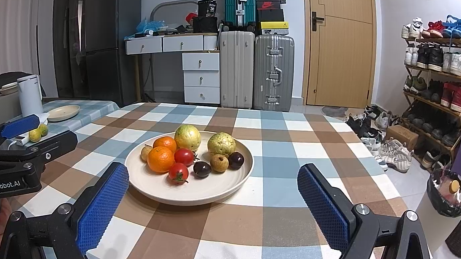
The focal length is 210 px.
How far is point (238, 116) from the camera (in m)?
0.56
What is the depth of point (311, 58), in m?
2.10
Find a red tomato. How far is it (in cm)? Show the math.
Location: (178, 173)
Edge pixels: (178, 162), (178, 184)
Apparent span = 184 − 162 = 22 px
Actual span ≈ 3.0 cm
Distance from the camera = focal length × actual span ÷ apparent span = 210 × 3.0 ÷ 22 = 28.6 cm
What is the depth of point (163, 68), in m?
2.41
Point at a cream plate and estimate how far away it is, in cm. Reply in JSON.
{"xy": [212, 189], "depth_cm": 26.9}
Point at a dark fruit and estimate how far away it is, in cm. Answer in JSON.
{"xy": [236, 158], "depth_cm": 30.9}
